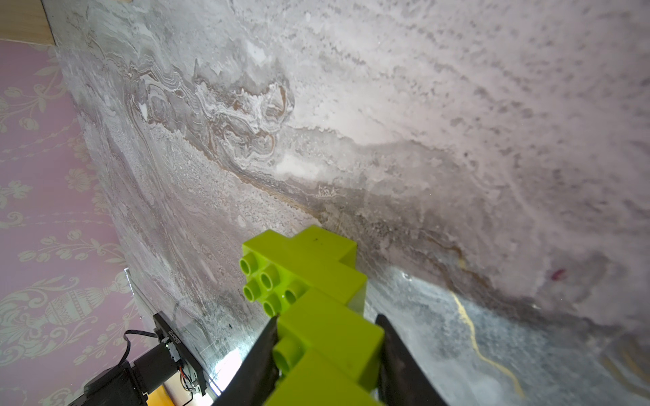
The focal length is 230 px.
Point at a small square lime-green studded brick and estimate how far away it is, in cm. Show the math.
Location: (319, 324)
Endpoints: (277, 326), (380, 347)
Size in the image = sqrt((380 - 277)^2 + (347 - 326)^2) = 105 px
Physical size: about 3.5 cm
Depth = focal length * physical size / size in the image = 230 * 3.5 / 105 = 7.7 cm
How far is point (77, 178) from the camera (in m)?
0.52
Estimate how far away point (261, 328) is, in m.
0.22
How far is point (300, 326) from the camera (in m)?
0.08
